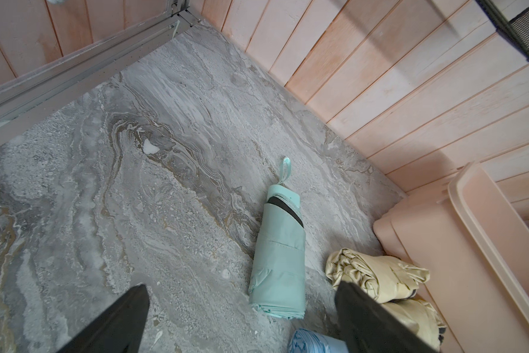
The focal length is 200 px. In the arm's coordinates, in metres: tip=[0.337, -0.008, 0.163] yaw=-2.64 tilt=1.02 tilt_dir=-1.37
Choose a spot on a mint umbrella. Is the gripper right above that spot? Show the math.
Mint umbrella: pixel (280, 258)
Where the gripper would land: (180, 290)
Error right in the image: about 0.106 m
Error up in the image: about 0.032 m
Image right, in the arm's axes = (cos(yaw), sin(yaw)) = (cos(-2.64), sin(-2.64)) = (-0.877, -0.481)
Image up, in the arm's axes = (-sin(yaw), cos(yaw)) = (0.481, -0.877)
Move = error right * image right + error up * image up = 0.106 * (-0.877, -0.481) + 0.032 * (0.481, -0.877) = (-0.078, -0.079) m
New position = tip + move = (0.337, -0.008) + (-0.078, -0.079) = (0.259, -0.087) m
Distance to move = sqrt((-0.078)^2 + (-0.079)^2) = 0.111 m
Lined up (within 0.02 m)? 0.111 >= 0.02, so no
